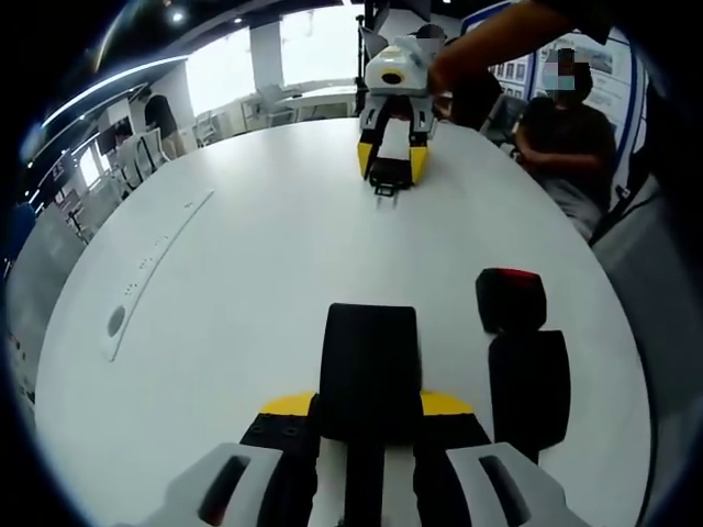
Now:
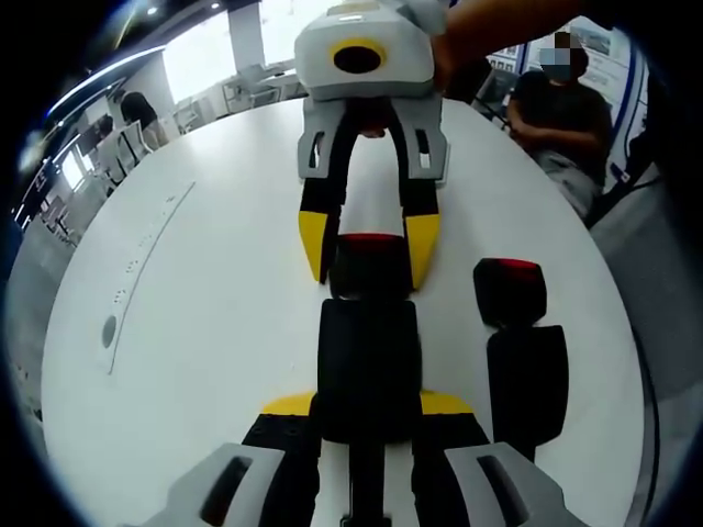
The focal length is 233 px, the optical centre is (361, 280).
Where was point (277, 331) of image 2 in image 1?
[283, 329]
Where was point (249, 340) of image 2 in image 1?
[256, 337]
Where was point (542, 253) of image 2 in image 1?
[543, 264]
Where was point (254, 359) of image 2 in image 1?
[259, 355]
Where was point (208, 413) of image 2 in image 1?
[207, 404]
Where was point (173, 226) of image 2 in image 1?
[189, 231]
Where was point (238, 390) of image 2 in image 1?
[240, 383]
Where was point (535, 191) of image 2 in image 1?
[538, 208]
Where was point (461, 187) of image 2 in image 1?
[466, 204]
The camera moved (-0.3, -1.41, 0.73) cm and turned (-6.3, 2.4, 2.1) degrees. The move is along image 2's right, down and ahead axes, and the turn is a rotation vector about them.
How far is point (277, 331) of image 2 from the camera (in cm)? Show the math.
Same point in image 1: (283, 329)
Lens distortion: small
Without the rotation = (283, 329) rotated by (6.3, -2.4, -2.1) degrees = (275, 306)
Parallax in y = 306 - 331 = -25 px
Pixels from centre = 306 - 280 = 26 px
Depth = (focal length * move down - pixels from centre * move ahead) / parallax = (233 * (-1.41) - 26 * 0.73) / (-25) = (-328.53 - 18.98) / (-25) = -347.51 / (-25) = 13.9 cm
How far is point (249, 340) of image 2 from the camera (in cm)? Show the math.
Same point in image 1: (256, 337)
Lens distortion: too large to triangulate
Depth by eye ~ 13.9 cm
